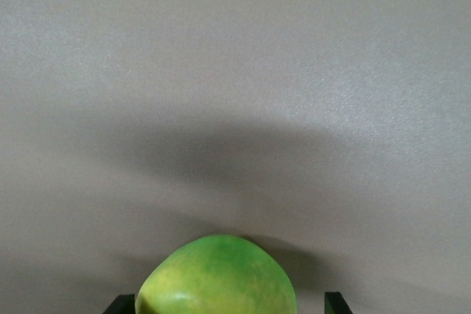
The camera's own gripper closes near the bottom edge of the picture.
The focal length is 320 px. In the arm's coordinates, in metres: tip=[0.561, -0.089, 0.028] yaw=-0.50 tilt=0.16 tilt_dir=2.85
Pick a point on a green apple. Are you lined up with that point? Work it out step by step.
Green apple: at (216, 304)
Going straight down, the gripper lands at: (231, 298)
Offset right in the image: about 0.000 m
Offset up in the image: about 0.013 m
Image right, in the arm's axes = (cos(yaw), sin(yaw)) = (cos(-0.50), sin(-0.50)) = (0.878, -0.479)
Image up, in the arm's axes = (-sin(yaw), cos(yaw)) = (0.479, 0.878)
Move = offset right * image right + offset up * image up = 0.000 * (0.878, -0.479) + 0.013 * (0.479, 0.878) = (0.006, 0.011) m
Goal = tip + move = (0.561, -0.089) + (0.006, 0.011) = (0.567, -0.078) m
Length of the move = sqrt(0.006^2 + 0.011^2) = 0.013 m
Lined up (within 0.02 m)? 0.013 < 0.02, so yes
